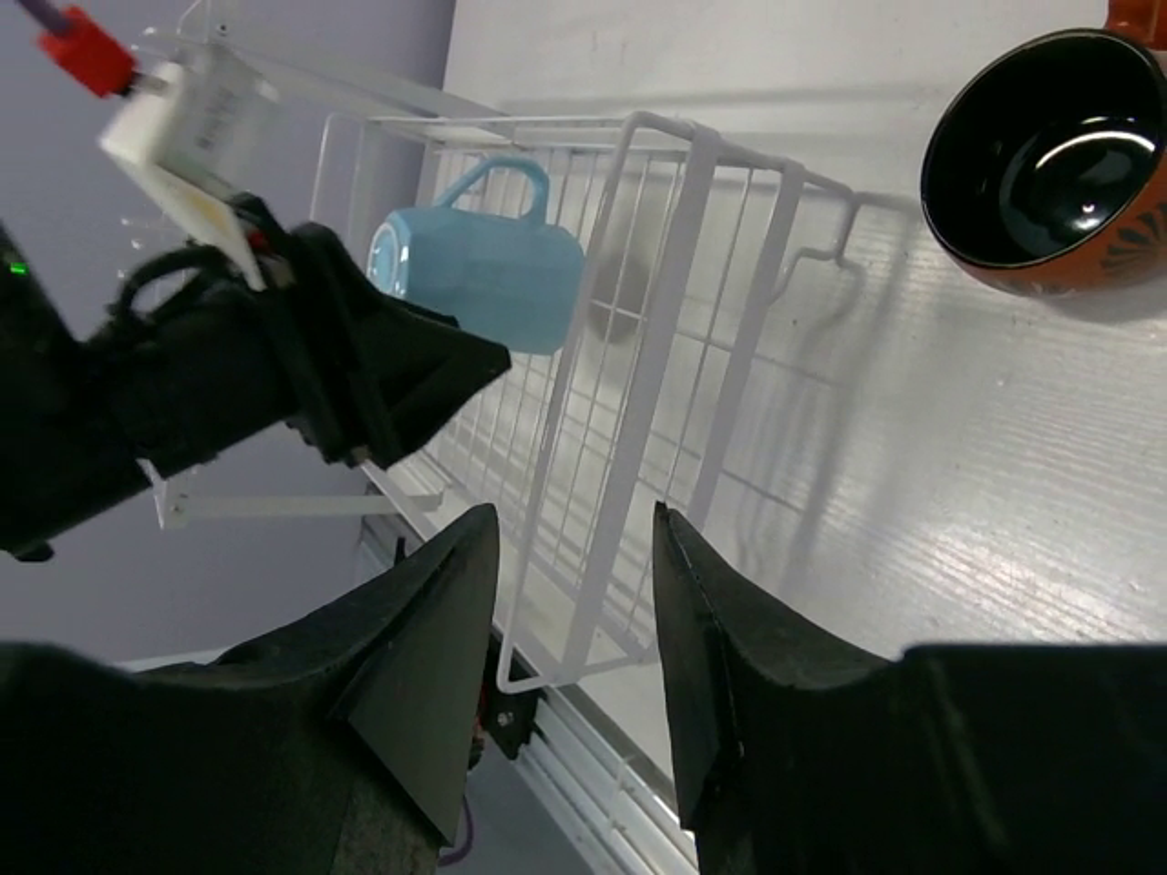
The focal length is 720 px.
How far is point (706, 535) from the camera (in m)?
0.41
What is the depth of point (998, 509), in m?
0.29
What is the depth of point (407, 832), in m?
0.08
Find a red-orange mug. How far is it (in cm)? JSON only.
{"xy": [1058, 164], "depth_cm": 25.4}
